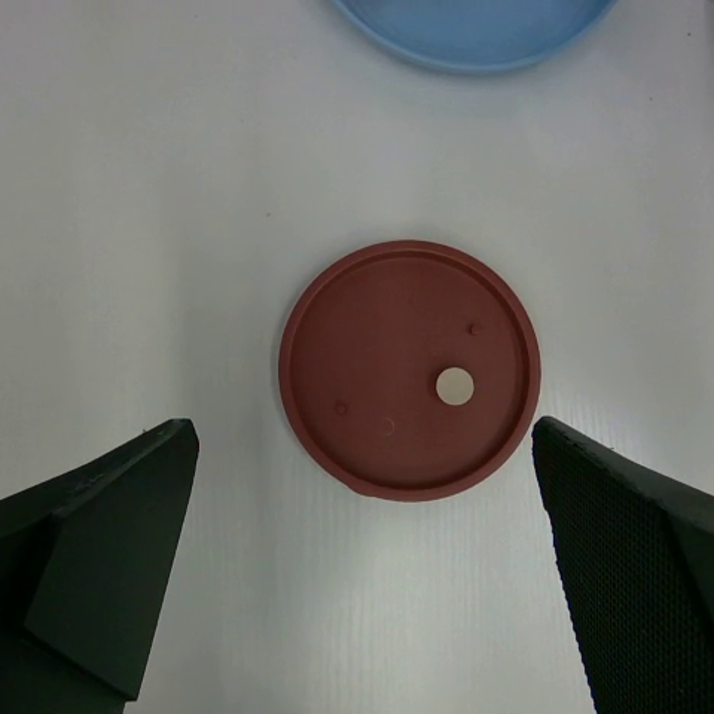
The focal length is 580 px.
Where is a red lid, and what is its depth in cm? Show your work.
Pixel: (405, 311)
Edge pixels: (280, 371), (539, 371)
Size in the image = 539 − 280 = 259 px
Physical size ≈ 14.3 cm
Distance from the camera = focal length × physical size ÷ size in the image = 580 × 14.3 ÷ 259 = 32.0 cm
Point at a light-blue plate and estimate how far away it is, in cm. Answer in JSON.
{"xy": [448, 36], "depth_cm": 34.7}
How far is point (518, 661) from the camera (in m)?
0.316
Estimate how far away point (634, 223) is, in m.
0.344
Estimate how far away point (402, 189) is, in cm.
34.1
